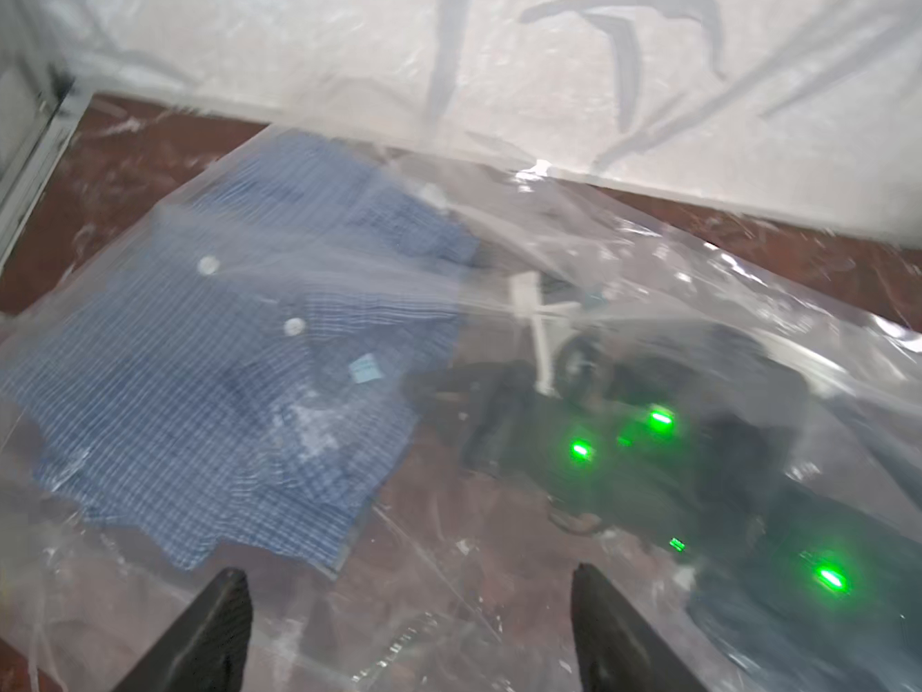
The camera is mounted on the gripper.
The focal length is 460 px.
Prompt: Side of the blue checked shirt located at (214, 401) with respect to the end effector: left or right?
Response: Left

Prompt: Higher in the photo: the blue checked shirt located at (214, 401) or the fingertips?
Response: The blue checked shirt located at (214, 401)

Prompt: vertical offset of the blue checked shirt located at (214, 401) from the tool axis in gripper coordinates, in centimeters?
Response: 11cm down

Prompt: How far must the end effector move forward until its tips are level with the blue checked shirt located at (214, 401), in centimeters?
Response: 22cm

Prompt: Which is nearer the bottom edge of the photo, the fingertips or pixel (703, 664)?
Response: Pixel (703, 664)

